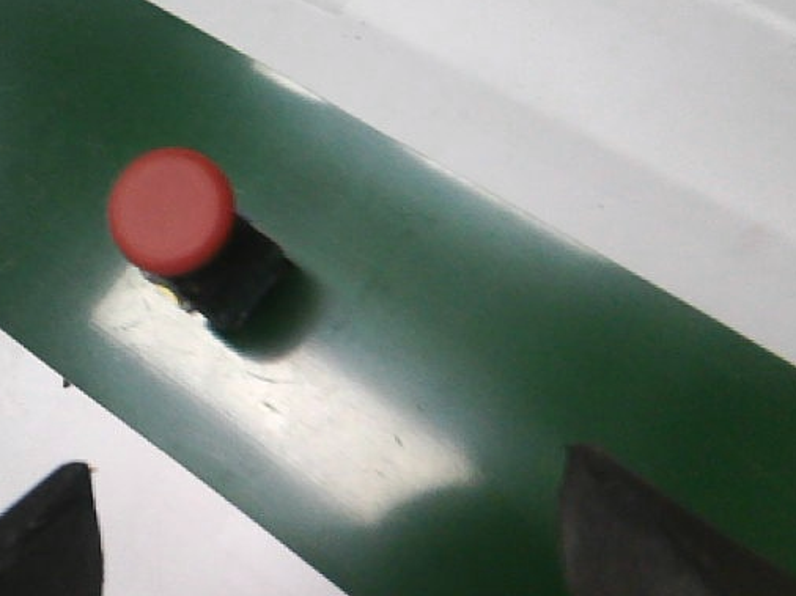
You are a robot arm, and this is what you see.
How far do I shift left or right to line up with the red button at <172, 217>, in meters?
Left: 0.048 m

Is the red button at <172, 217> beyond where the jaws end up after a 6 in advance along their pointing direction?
No

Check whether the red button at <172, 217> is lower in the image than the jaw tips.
No

